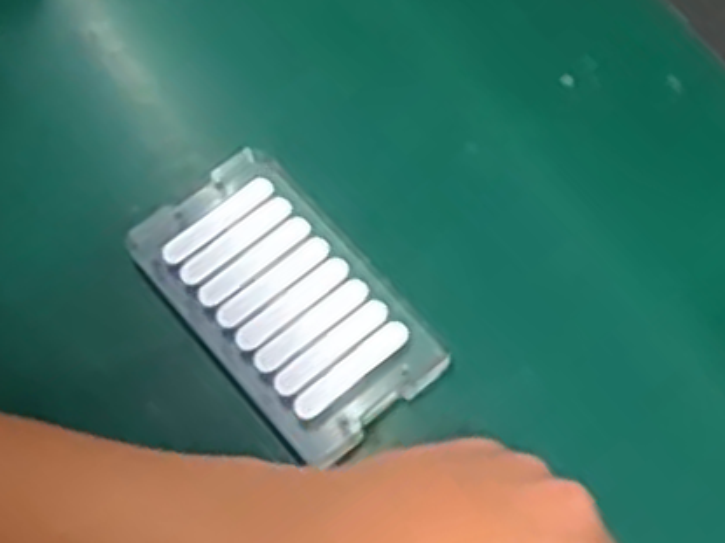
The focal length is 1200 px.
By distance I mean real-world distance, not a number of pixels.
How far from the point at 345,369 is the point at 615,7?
205mm

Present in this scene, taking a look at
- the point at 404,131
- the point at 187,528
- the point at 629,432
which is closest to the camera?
the point at 187,528

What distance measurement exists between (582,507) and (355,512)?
68mm

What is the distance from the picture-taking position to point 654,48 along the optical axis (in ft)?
1.677

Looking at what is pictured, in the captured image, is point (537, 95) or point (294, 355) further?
point (537, 95)

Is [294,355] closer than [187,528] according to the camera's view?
No

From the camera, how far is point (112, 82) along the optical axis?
1.713 ft

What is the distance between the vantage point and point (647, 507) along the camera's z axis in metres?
0.448

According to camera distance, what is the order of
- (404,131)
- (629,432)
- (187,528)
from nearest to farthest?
(187,528) → (629,432) → (404,131)

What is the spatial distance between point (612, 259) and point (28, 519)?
24.2cm

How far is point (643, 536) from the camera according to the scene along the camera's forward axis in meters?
0.444

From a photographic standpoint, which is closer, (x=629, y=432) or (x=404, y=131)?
(x=629, y=432)

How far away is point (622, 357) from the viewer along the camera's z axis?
0.463 m

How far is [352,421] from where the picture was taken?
0.448 m

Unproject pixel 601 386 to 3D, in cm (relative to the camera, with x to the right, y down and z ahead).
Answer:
(9.3, 4.5, 46.1)

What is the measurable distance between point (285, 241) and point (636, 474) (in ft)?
0.534

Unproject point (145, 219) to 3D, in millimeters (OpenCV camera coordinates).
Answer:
(-86, -21, 487)

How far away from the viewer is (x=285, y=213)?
1.575 feet

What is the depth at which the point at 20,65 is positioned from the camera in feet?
1.726

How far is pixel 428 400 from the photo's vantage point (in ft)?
1.521

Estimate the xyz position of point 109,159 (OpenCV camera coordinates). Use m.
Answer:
(-0.105, -0.047, 0.507)

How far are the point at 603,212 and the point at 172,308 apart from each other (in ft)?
0.580

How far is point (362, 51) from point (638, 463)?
209 millimetres
